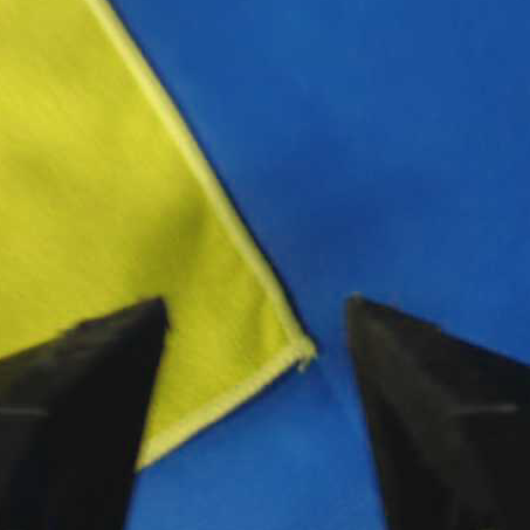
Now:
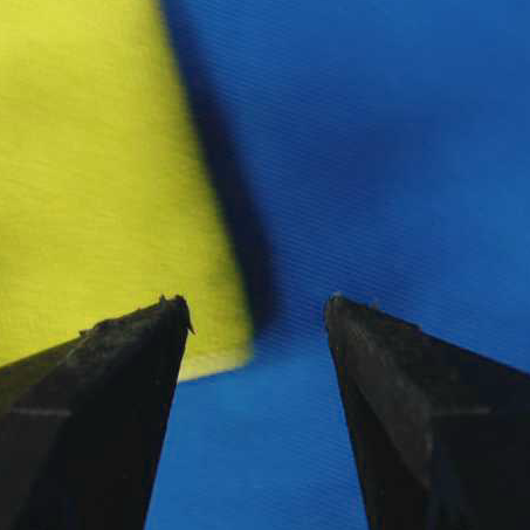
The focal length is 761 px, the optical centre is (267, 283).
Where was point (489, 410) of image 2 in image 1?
on the gripper
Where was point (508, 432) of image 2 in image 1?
on the gripper
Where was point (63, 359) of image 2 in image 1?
on the gripper
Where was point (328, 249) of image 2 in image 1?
out of view
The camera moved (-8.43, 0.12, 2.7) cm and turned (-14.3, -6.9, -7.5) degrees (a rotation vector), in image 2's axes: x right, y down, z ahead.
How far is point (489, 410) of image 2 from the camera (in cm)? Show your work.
In image 1: it moves with the camera, so can't triangulate
Estimated depth: about 8.8 cm
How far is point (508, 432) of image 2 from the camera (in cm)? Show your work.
In image 1: it moves with the camera, so can't triangulate
Estimated depth: about 8.4 cm
